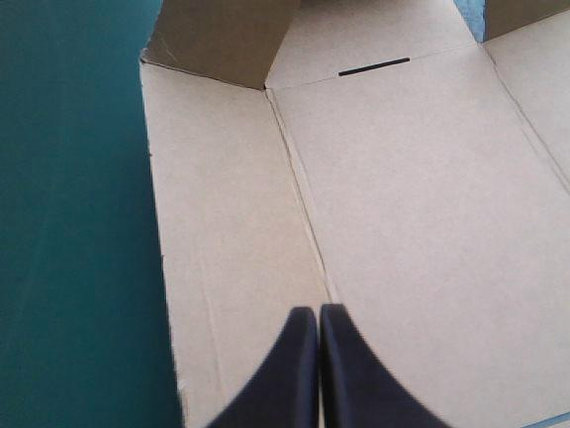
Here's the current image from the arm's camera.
The lateral correction needed for the box at (426, 208) is to the right.
The remaining forward travel before the fingers are even with the box at (426, 208) is 21 centimeters.
